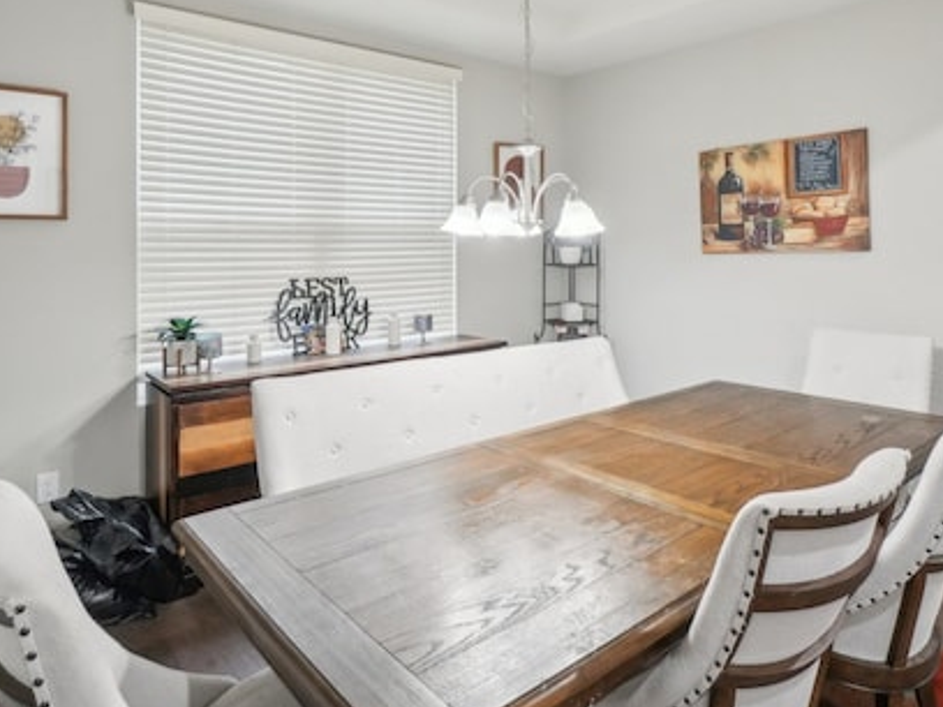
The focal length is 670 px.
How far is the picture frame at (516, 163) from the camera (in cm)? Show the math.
Opposite edges: (493, 162), (547, 162)
Actual span ~ 34.5 cm
Span in pixels = 547 - 493 = 54 px
Distance = focal length * actual span / span in pixels = 670 * 34.5 / 54 = 428.1 cm
